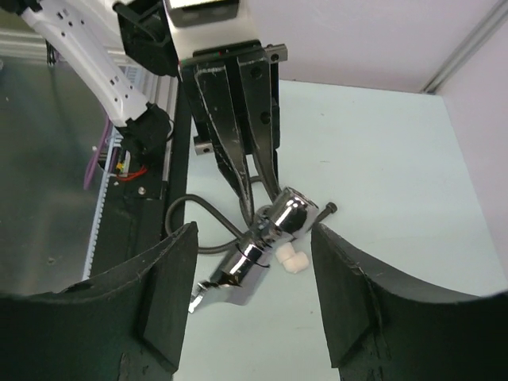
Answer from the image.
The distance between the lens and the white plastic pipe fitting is 58.4 centimeters.
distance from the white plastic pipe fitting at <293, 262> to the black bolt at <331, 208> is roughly 15.5 centimeters
